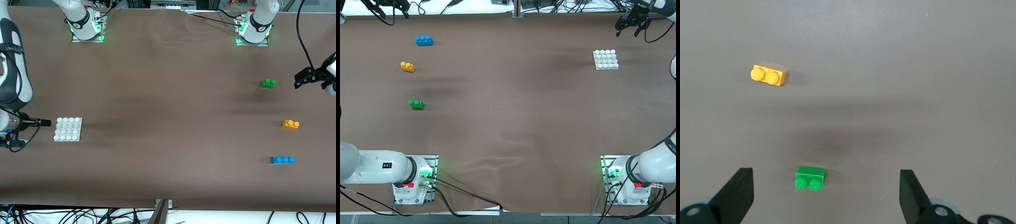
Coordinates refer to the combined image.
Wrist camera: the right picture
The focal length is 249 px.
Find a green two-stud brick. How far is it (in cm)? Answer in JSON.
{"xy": [810, 178], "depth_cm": 54.7}
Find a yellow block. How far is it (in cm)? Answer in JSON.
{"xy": [768, 75], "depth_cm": 51.4}
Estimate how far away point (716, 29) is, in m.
0.550
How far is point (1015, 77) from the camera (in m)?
0.559
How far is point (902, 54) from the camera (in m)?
0.555
